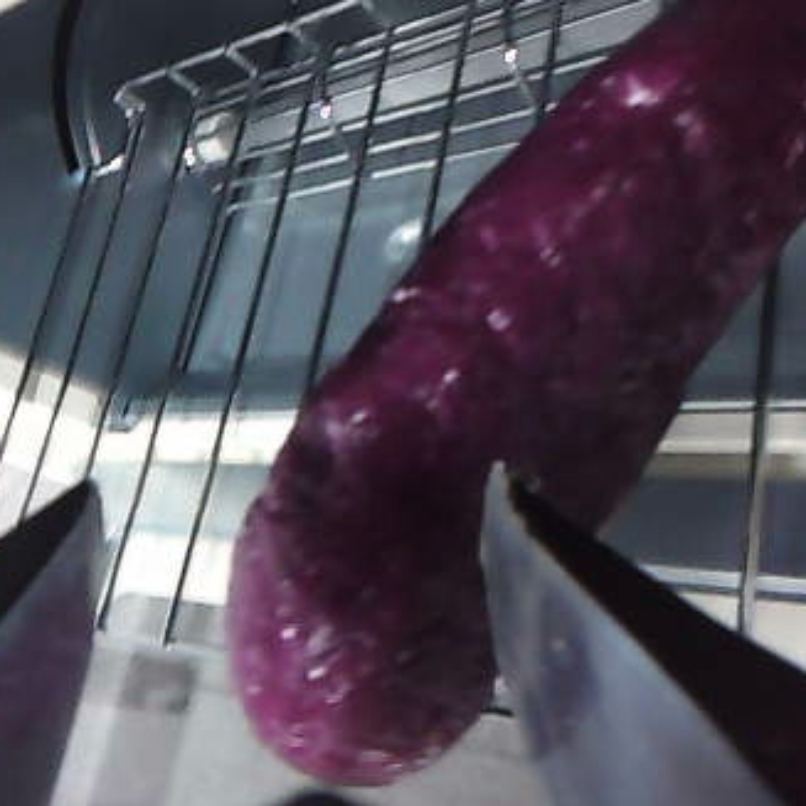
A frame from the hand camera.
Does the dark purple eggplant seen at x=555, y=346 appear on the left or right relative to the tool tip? Right.
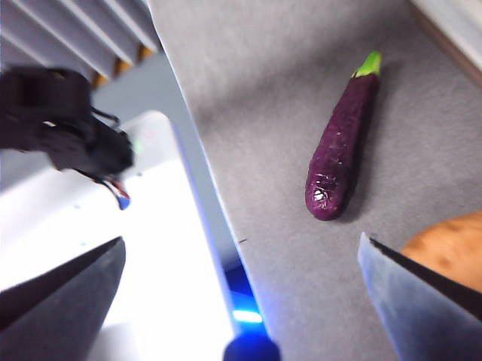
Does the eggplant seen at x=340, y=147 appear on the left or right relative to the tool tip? Right.
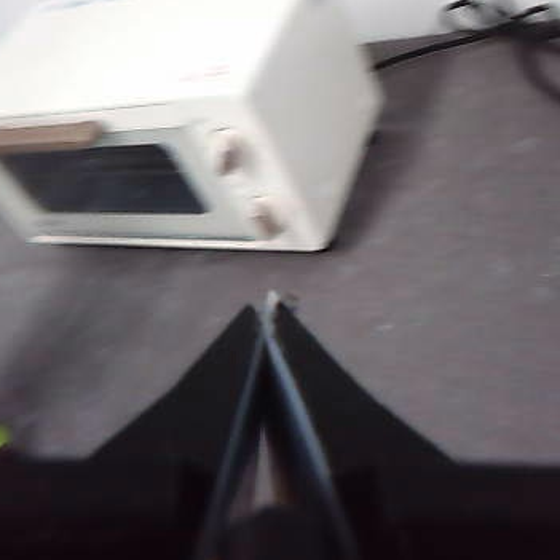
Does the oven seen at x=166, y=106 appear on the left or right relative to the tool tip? Left.
